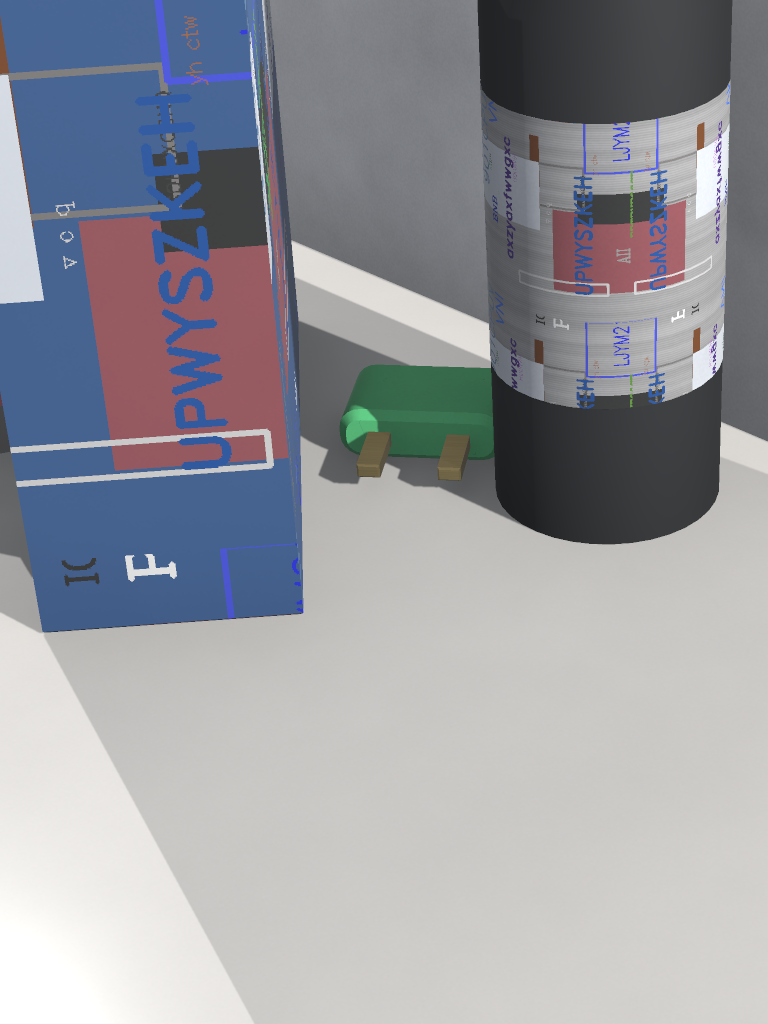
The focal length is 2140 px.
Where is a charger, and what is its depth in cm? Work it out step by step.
Pixel: (419, 417)
Edges: (341, 420), (492, 424)
Size in the image = √((492 − 341)² + (424 − 420)²) = 151 px
Actual size ≈ 4.2 cm
Distance from the camera = focal length × actual size / size in the image = 2140 × 4.2 / 151 = 59.5 cm
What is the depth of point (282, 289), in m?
0.55
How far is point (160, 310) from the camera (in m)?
0.49
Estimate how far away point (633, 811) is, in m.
0.46
